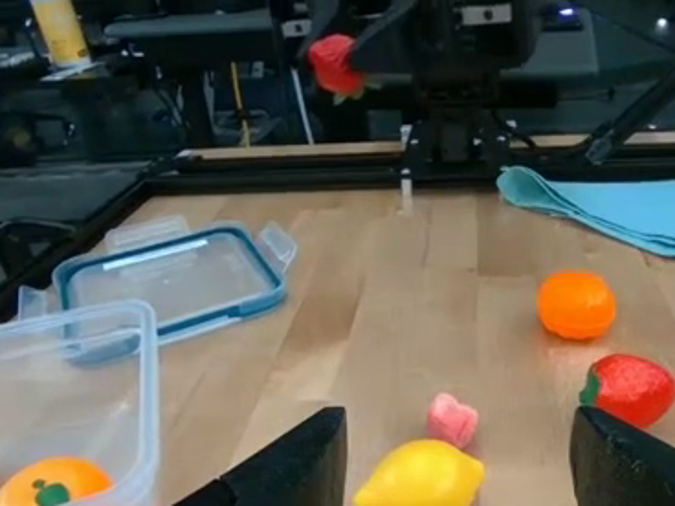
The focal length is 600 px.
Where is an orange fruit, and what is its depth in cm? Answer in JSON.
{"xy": [576, 299], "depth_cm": 40.1}
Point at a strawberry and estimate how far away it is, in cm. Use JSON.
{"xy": [630, 389], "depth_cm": 31.4}
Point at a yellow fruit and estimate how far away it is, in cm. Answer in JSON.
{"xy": [417, 494], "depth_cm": 26.9}
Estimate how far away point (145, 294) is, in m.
0.49
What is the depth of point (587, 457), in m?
0.10
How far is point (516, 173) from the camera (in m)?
0.61
